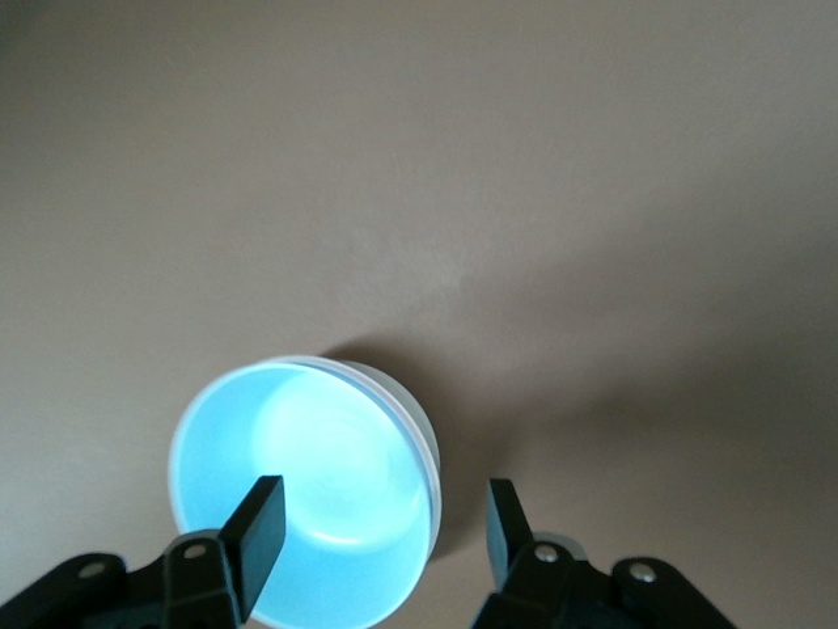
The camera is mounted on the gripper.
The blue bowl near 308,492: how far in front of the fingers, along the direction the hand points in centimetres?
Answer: 9.4 cm
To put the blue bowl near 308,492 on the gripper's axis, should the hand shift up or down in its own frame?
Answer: down
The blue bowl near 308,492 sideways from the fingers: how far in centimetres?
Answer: 4.7 cm left
